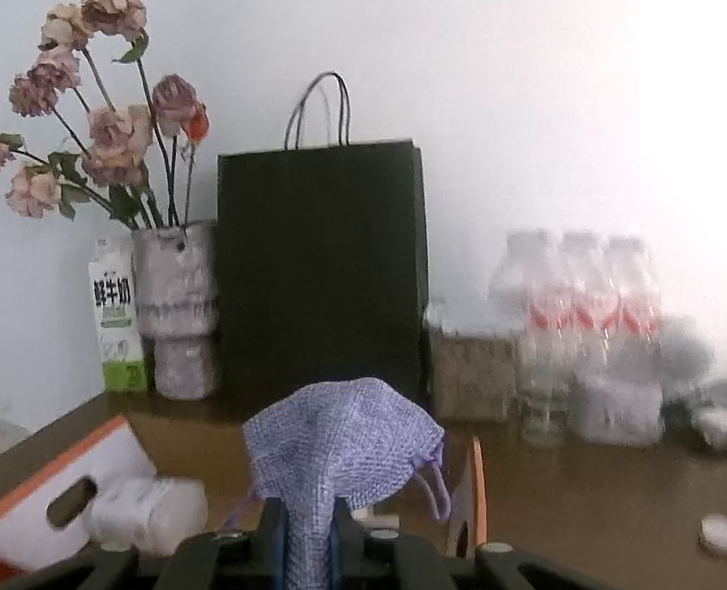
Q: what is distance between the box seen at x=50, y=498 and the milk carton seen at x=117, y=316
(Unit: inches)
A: 16 inches
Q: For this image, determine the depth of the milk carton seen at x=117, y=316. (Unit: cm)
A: 70 centimeters
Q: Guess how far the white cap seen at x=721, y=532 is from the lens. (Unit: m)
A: 0.34 meters
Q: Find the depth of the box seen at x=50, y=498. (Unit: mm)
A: 331 millimeters
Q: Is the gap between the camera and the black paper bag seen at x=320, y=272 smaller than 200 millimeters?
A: nope
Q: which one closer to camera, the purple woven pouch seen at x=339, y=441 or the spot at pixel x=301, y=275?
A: the purple woven pouch seen at x=339, y=441
